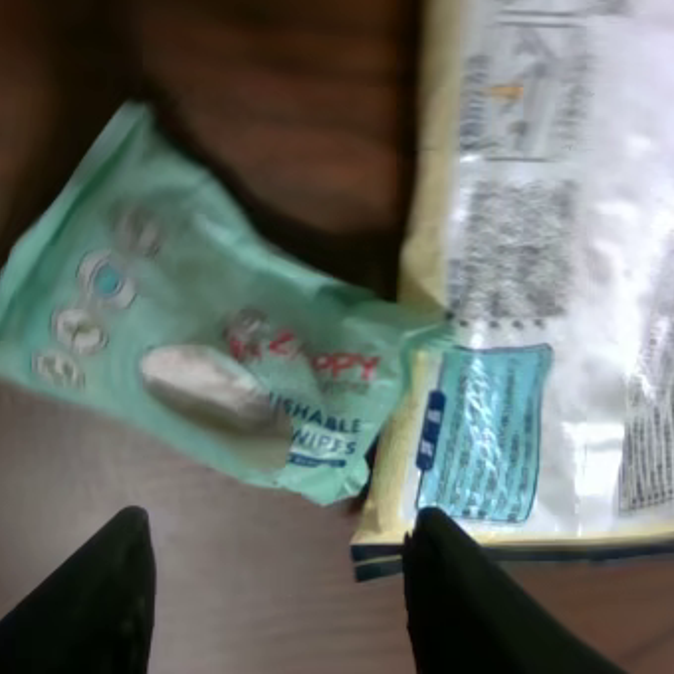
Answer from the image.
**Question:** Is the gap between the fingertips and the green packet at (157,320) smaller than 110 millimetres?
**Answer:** Yep.

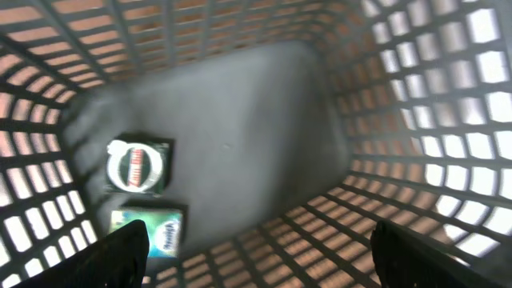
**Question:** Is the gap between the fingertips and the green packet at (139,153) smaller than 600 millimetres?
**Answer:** Yep.

